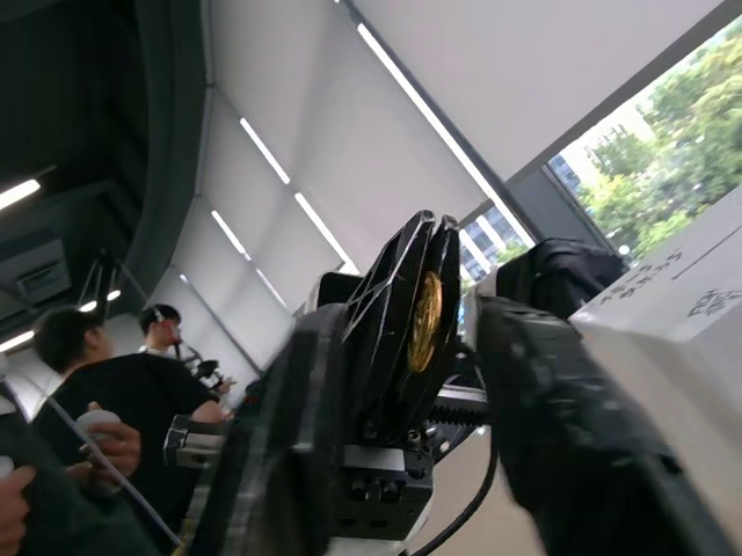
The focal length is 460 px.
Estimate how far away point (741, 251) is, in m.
0.220
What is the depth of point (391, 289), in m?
0.110
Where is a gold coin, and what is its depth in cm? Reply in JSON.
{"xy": [426, 321], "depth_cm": 10.7}
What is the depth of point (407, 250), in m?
0.109
